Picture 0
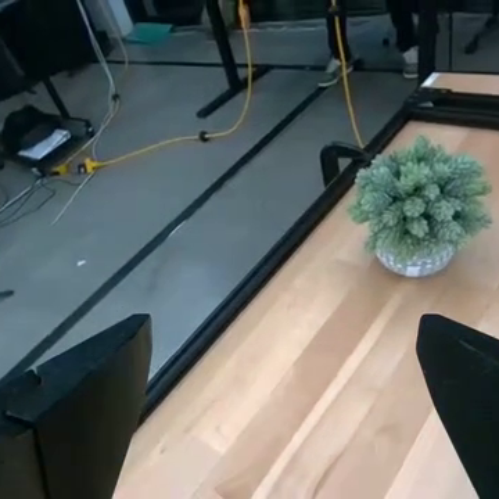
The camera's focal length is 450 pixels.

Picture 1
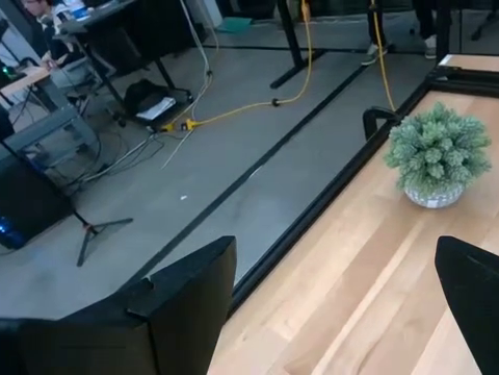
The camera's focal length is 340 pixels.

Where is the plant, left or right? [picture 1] right
